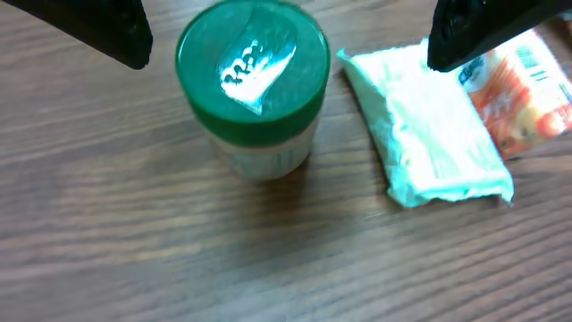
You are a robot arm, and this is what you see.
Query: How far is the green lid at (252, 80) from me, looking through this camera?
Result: 4.4 inches
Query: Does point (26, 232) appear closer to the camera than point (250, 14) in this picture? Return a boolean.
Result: false
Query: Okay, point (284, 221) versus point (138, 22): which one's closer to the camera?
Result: point (138, 22)
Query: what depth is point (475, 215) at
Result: 7.3 inches
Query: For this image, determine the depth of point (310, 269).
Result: 6.8 inches
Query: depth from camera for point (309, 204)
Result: 7.3 inches
